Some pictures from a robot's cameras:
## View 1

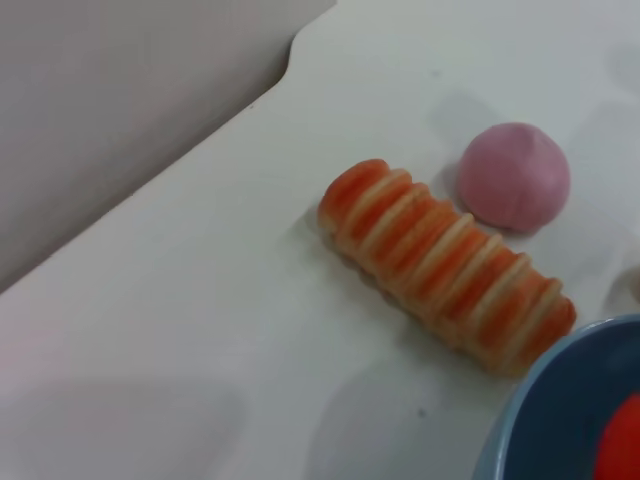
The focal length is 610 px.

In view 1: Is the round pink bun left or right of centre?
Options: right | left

right

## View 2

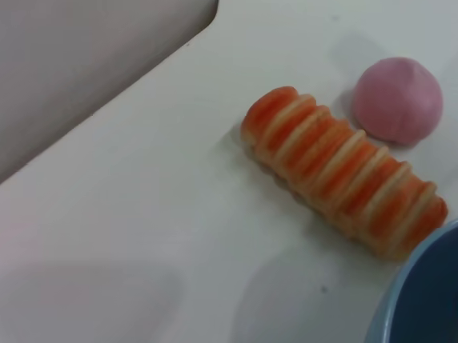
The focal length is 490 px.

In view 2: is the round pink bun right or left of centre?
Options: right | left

right

